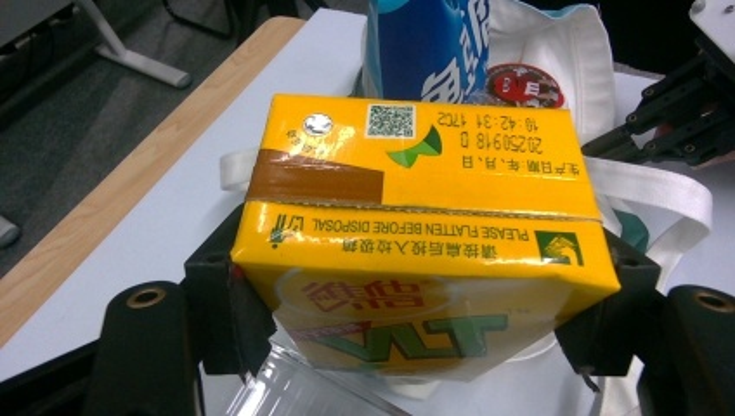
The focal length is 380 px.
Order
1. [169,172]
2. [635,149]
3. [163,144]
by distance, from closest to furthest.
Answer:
1. [635,149]
2. [169,172]
3. [163,144]

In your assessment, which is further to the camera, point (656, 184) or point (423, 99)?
point (656, 184)

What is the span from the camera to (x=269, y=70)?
0.443 meters

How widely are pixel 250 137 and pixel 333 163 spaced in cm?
34.2

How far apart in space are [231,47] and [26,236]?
0.961 metres

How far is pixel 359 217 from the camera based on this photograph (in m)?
0.067

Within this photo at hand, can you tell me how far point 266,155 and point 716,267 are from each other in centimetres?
35.7

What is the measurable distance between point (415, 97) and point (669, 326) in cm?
13.6

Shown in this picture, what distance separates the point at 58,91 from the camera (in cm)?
145.4

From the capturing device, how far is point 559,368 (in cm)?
25.2

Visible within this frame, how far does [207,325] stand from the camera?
2.77 inches

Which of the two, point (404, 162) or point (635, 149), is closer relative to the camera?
point (404, 162)

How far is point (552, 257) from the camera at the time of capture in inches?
2.52

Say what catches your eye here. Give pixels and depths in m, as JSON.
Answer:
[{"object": "carton", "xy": [416, 215], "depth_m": 0.067}]

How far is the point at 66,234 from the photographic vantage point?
0.365 meters

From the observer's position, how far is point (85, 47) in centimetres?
158.4

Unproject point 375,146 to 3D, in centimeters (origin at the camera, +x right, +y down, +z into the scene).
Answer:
(0.1, -1.2, 7.4)

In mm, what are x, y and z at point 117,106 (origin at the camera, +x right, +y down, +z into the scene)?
(-926, -376, 1379)
